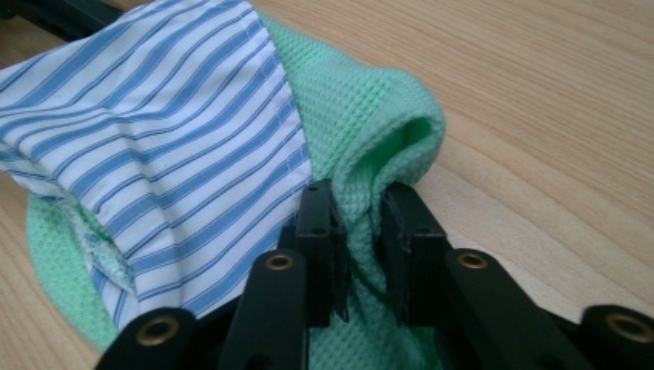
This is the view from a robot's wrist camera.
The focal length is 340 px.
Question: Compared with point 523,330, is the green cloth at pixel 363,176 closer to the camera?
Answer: No

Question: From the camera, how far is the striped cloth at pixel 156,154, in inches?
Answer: 4.3

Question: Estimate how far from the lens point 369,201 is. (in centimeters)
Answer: 9.0

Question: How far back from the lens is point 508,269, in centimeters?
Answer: 10.7

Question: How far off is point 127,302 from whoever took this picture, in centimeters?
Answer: 8.6

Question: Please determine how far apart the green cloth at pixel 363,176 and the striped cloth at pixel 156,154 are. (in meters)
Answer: 0.068

